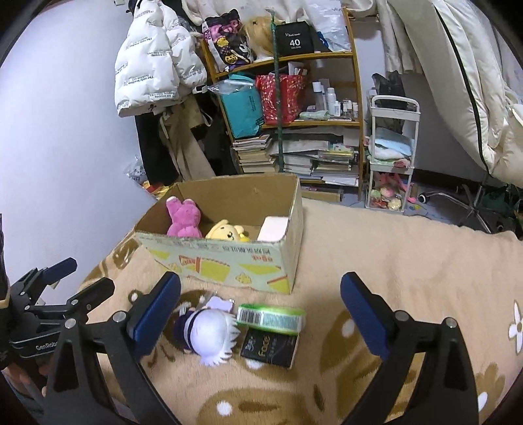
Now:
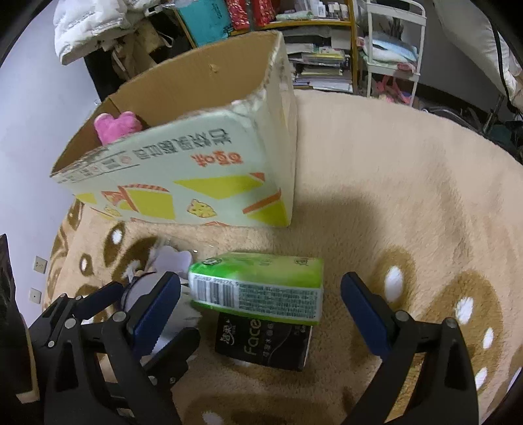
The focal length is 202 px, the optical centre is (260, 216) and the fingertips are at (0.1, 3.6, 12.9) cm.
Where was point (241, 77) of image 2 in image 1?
[272, 199]
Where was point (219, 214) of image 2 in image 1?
[253, 283]
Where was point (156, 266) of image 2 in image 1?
[209, 306]
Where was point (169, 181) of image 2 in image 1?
[233, 262]
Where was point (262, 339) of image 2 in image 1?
[269, 347]
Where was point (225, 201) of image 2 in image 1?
[259, 276]
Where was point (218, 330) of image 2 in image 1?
[244, 342]
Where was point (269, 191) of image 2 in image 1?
[282, 274]
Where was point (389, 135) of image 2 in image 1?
[362, 239]
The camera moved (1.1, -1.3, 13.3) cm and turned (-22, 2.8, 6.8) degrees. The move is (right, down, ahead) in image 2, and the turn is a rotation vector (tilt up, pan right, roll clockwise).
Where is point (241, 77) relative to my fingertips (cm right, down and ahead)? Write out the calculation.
In image 1: (272, 199)
Lens distortion: too large to triangulate
Estimated depth ≈ 17.1 cm
Right of the camera ≈ -2.0 cm
Down from the camera ≈ -14.4 cm
Offset = (right, down, depth) − fingertips = (-2.0, -14.4, 17.1) − (0.1, 3.6, 12.9) = (-2.1, -18.0, 4.2) cm
Between the fingers? no
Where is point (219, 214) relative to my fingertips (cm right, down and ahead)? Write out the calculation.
In image 1: (253, 283)
Lens distortion: small
Without the rotation = (253, 283) rotated by (22, -2.8, -6.8) degrees = (247, 204)
Disparity in x = 247 − 219 = 28 px
Pixels from centre = 247 − 260 = -13 px
Depth = (focal length × move right − pixels from centre × move ahead) / disparity = (202 × 1.1 − (-13) × 13.3) / 28 = (222.2 − (-172.9)) / 28 = 395.1 / 28 = 14.1 cm
Right of the camera = (x − centre x) × depth / focal length = (219 − 260) × 14.1 / 202 = -2.9 cm
Down from the camera = (y − centre y) × depth / focal length = (214 − 216) × 14.1 / 202 = -0.1 cm
Offset = (right, down, depth) − fingertips = (-2.9, -0.1, 14.1) − (0.1, 3.6, 12.9) = (-3.0, -3.7, 1.2) cm
Between the fingers? no
